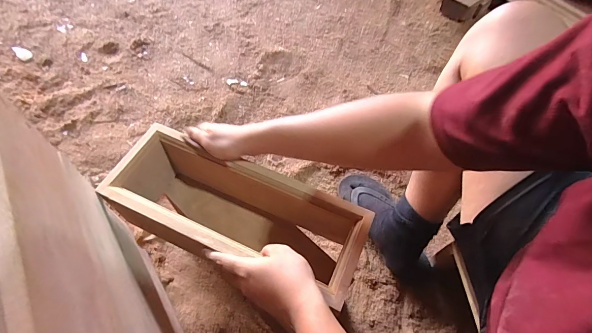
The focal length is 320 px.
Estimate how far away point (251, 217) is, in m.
0.461
